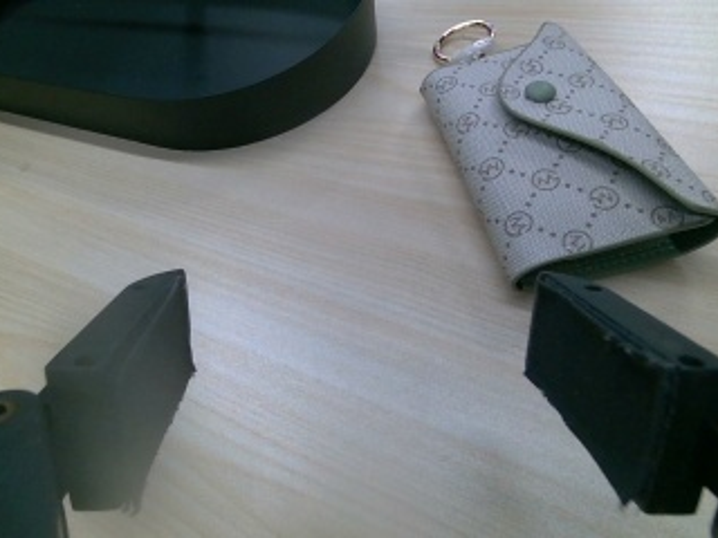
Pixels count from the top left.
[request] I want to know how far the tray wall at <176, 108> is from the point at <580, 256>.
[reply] about 16.8cm
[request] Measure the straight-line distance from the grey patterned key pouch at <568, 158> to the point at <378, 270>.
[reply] about 7.3cm
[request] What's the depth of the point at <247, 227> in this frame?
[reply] about 19.4cm
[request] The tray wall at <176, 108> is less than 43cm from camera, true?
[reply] yes
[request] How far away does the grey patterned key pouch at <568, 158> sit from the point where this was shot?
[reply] about 16.7cm
